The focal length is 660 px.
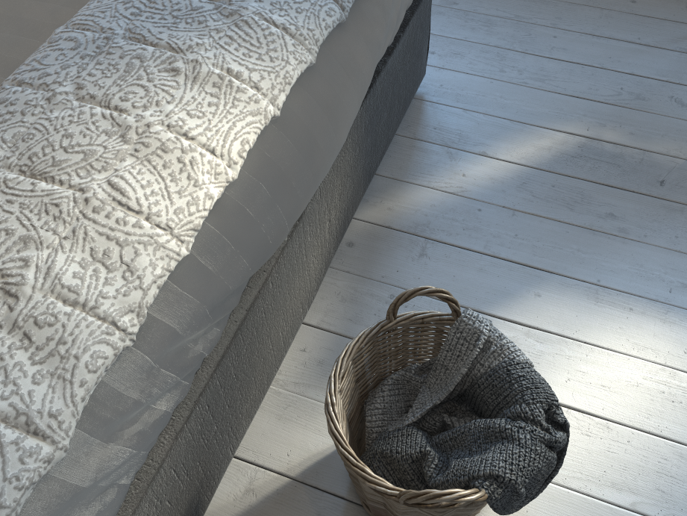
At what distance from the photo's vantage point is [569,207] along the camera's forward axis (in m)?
1.59

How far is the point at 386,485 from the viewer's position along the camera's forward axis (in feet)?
2.95

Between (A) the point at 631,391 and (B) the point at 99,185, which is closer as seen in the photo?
(B) the point at 99,185

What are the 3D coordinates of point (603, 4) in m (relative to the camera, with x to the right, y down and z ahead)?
(0.84, -0.82, 2.12)

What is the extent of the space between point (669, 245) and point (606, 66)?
2.21ft

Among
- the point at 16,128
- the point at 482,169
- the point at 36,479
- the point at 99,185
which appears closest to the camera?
the point at 36,479

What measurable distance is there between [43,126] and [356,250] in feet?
2.57

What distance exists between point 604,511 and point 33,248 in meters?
1.01

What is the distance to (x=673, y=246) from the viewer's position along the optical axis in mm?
1507

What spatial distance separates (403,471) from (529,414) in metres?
0.21

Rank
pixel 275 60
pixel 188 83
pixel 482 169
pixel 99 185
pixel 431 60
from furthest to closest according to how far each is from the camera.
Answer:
pixel 431 60
pixel 482 169
pixel 275 60
pixel 188 83
pixel 99 185

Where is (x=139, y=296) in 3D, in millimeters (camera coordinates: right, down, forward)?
(-242, 46, 787)

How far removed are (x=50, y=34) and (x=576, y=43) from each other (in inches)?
59.5

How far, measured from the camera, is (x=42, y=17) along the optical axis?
1.14 metres

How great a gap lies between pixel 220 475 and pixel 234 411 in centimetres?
12

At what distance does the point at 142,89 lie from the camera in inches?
37.1

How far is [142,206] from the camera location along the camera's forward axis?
2.74 ft

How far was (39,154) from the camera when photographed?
86cm

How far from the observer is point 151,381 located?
32.4 inches

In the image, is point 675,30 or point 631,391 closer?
point 631,391

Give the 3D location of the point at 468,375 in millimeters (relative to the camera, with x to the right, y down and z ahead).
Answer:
(200, 189, 1053)

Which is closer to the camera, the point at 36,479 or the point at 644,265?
the point at 36,479

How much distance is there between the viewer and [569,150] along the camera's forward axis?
1.71m
